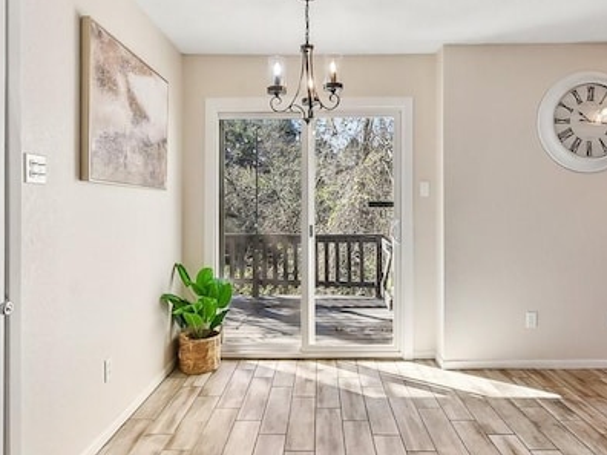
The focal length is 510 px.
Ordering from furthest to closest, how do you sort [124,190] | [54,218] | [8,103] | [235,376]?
1. [235,376]
2. [124,190]
3. [54,218]
4. [8,103]

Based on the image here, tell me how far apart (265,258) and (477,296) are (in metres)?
1.74

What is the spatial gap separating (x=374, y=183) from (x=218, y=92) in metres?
1.50

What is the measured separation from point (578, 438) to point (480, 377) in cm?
104

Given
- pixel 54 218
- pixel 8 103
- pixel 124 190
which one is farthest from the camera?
pixel 124 190

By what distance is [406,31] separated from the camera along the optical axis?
357 cm

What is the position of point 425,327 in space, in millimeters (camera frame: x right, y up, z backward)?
(1013, -823, -4205)

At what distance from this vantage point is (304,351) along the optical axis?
14.1ft

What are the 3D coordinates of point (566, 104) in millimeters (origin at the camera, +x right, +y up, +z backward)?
(2029, 947, -3849)

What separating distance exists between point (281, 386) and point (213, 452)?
1013mm

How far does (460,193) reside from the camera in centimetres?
394

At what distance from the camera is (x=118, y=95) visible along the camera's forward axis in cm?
280

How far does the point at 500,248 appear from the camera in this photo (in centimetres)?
393

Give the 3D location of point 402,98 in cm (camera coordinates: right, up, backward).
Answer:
(81, 106, -414)

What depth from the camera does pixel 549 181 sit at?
154 inches

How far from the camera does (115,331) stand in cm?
288

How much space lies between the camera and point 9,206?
6.16 feet

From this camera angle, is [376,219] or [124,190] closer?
[124,190]

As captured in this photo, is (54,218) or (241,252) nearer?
(54,218)

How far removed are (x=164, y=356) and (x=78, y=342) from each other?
4.51 feet

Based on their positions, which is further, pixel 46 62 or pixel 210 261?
pixel 210 261

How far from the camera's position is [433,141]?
415 cm

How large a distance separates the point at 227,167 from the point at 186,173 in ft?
1.13
